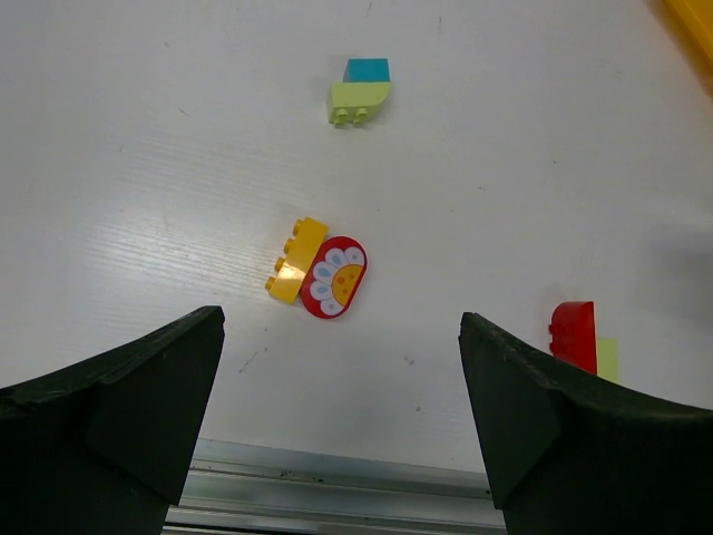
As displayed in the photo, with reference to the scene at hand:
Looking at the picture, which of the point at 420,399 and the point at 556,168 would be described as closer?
the point at 420,399

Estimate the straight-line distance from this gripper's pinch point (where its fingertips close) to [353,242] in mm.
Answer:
182

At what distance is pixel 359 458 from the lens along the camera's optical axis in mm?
348

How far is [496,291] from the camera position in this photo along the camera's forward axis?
1.236 ft

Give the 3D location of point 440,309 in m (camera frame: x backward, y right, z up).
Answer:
(-0.367, 0.070, -0.032)

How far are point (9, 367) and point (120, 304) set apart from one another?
0.09 m

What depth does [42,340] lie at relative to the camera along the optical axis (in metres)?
0.31

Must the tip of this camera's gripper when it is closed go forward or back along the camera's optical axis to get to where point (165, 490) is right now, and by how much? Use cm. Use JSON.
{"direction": "back", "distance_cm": 4.2}

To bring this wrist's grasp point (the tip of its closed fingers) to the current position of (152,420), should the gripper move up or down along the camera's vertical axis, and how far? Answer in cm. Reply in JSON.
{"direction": "down", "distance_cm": 1.8}

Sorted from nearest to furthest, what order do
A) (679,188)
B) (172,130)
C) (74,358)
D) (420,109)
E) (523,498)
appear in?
(523,498)
(74,358)
(172,130)
(420,109)
(679,188)

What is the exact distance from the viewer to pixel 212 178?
0.34m

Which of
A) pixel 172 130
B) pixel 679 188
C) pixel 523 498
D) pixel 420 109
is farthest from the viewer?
pixel 679 188

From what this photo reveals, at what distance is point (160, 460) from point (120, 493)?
17mm

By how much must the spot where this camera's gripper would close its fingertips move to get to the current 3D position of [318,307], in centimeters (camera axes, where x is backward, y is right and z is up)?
(-17.0, -2.2, -0.9)

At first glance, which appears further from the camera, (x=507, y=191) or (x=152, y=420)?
(x=507, y=191)

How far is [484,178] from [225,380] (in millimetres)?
273

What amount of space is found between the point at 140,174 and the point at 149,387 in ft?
0.92

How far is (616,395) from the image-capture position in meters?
0.08

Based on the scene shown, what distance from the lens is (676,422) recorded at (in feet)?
0.16

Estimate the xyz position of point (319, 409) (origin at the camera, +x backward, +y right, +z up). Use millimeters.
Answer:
(-344, -29, -109)

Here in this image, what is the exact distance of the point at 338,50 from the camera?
0.37 meters

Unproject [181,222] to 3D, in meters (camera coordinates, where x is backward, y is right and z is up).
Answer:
(-0.336, -0.135, 0.038)

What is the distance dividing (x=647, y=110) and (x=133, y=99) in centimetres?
46.2

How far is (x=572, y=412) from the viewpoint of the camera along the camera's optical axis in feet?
0.23

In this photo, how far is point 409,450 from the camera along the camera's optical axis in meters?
0.35

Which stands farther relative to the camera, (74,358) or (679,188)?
(679,188)

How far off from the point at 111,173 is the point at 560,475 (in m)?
0.35
